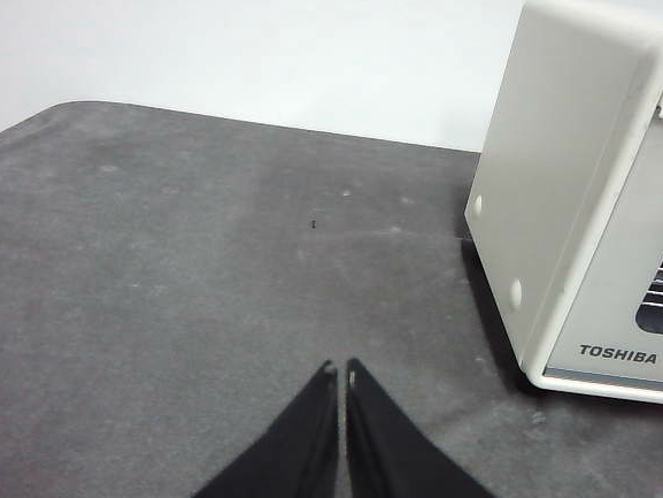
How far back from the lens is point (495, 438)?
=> about 28.1 centimetres
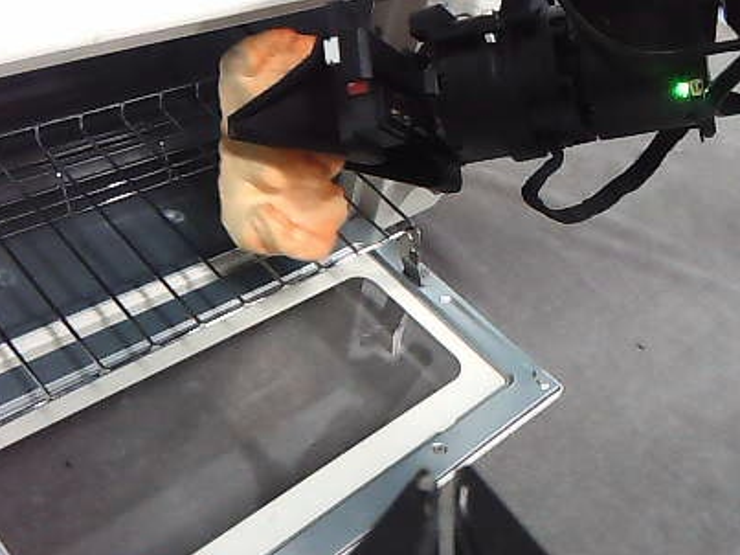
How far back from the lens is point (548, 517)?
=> about 43.8 centimetres
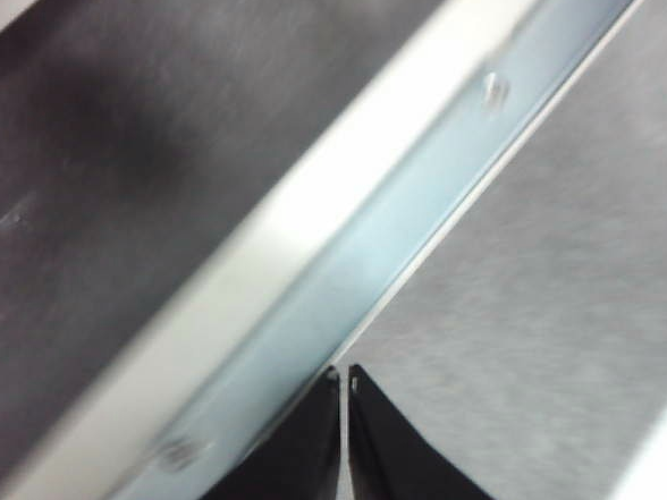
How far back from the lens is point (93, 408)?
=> about 11.5 centimetres
